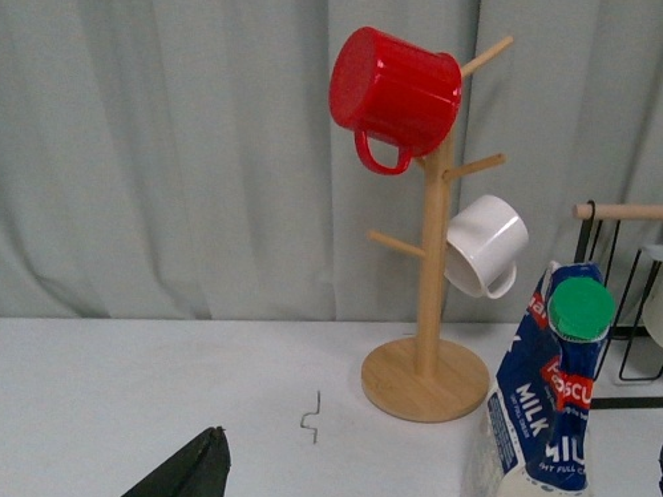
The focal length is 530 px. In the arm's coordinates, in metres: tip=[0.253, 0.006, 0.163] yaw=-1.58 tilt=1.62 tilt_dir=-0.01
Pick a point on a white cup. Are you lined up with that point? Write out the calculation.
White cup: pixel (485, 239)
Where the gripper would land if it went straight down: below the image
Gap right in the image ≈ 0.079 m
Gap up in the image ≈ 0.356 m
Image right, in the arm's axes = (cos(yaw), sin(yaw)) = (cos(-1.58), sin(-1.58)) = (-0.009, -1.000)
Image up, in the arm's axes = (-sin(yaw), cos(yaw)) = (1.000, -0.009)
Move = gap right × image right + gap up × image up = 0.079 × (-0.009, -1.000) + 0.356 × (1.000, -0.009) = (0.355, -0.082) m
New position = tip + move = (0.253, 0.006) + (0.355, -0.082) = (0.608, -0.076) m
Length of the move = √(0.355² + (-0.082)²) = 0.364 m
Lined up (within 0.02 m)? 0.364 ≥ 0.02, so no
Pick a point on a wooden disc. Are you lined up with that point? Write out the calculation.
Wooden disc: pixel (444, 396)
Where the gripper would land if it went straight down: below the image
Gap right in the image ≈ 0.053 m
Gap up in the image ≈ 0.327 m
Image right, in the arm's axes = (cos(yaw), sin(yaw)) = (cos(-1.58), sin(-1.58)) = (-0.009, -1.000)
Image up, in the arm's axes = (-sin(yaw), cos(yaw)) = (1.000, -0.009)
Move = gap right × image right + gap up × image up = 0.053 × (-0.009, -1.000) + 0.327 × (1.000, -0.009) = (0.327, -0.056) m
New position = tip + move = (0.253, 0.006) + (0.327, -0.056) = (0.580, -0.050) m
Length of the move = √(0.327² + (-0.056)²) = 0.332 m
Lined up (within 0.02 m)? 0.332 ≥ 0.02, so no
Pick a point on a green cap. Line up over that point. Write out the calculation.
Green cap: pixel (582, 303)
Where the gripper would land if it went straight down: below the image
Gap right in the image ≈ 0.089 m
Gap up in the image ≈ 0.154 m
Image right, in the arm's axes = (cos(yaw), sin(yaw)) = (cos(-1.58), sin(-1.58)) = (-0.009, -1.000)
Image up, in the arm's axes = (-sin(yaw), cos(yaw)) = (1.000, -0.009)
Move = gap right × image right + gap up × image up = 0.089 × (-0.009, -1.000) + 0.154 × (1.000, -0.009) = (0.153, -0.090) m
New position = tip + move = (0.253, 0.006) + (0.153, -0.090) = (0.406, -0.084) m
Length of the move = √(0.153² + (-0.090)²) = 0.178 m
Lined up before moving (within 0.02 m)? 0.178 ≥ 0.02, so no
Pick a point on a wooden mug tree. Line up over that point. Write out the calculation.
Wooden mug tree: pixel (423, 379)
Where the gripper would land if it went straight down: below the image
Gap right in the image ≈ 0.035 m
Gap up in the image ≈ 0.350 m
Image right, in the arm's axes = (cos(yaw), sin(yaw)) = (cos(-1.58), sin(-1.58)) = (-0.009, -1.000)
Image up, in the arm's axes = (-sin(yaw), cos(yaw)) = (1.000, -0.009)
Move = gap right × image right + gap up × image up = 0.035 × (-0.009, -1.000) + 0.350 × (1.000, -0.009) = (0.350, -0.038) m
New position = tip + move = (0.253, 0.006) + (0.350, -0.038) = (0.603, -0.032) m
Length of the move = √(0.350² + (-0.038)²) = 0.352 m
Lined up before moving (within 0.02 m)? 0.352 ≥ 0.02, so no
